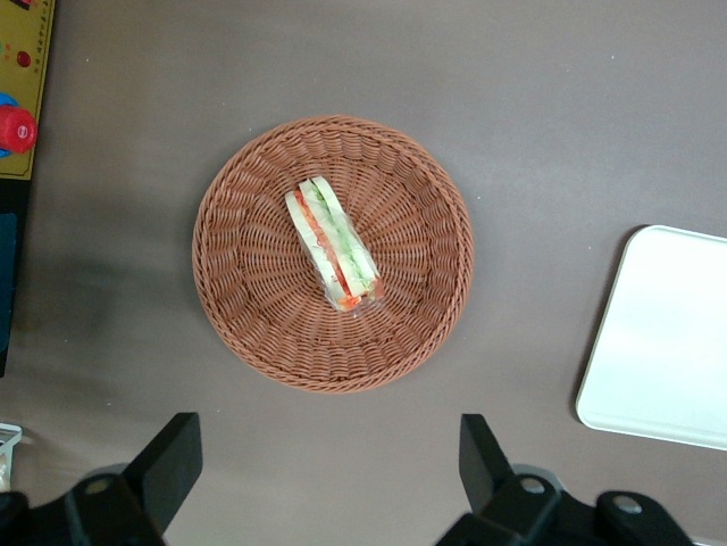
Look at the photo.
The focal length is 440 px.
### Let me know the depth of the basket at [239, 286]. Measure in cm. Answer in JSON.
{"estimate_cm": 50.2}

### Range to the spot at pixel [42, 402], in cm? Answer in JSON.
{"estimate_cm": 54.5}

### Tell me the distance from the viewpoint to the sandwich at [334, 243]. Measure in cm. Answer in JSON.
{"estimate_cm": 41.9}

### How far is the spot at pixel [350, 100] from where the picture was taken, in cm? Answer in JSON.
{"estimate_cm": 47.9}

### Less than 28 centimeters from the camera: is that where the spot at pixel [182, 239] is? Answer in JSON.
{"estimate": false}

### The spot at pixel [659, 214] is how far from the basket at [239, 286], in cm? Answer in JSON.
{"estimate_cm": 49.6}

